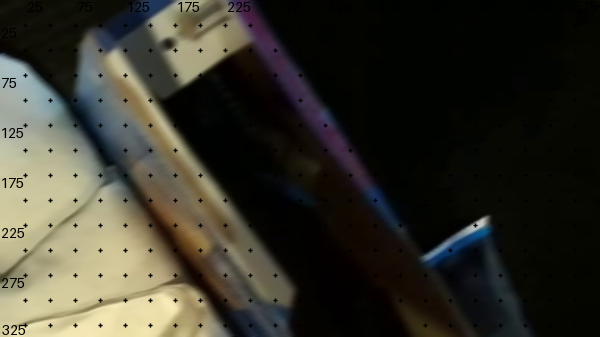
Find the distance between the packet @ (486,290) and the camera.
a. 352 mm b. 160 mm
a
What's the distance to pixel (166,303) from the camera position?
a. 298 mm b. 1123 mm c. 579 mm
a
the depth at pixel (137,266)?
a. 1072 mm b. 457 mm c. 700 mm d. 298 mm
d
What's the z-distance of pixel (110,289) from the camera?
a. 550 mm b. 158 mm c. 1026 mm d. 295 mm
d
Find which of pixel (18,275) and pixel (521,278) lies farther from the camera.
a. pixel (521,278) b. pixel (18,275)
a
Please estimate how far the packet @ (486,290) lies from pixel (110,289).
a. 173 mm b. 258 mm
a
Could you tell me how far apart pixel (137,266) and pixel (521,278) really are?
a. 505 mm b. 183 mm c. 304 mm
b
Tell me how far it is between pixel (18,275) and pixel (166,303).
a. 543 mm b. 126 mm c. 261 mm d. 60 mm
d
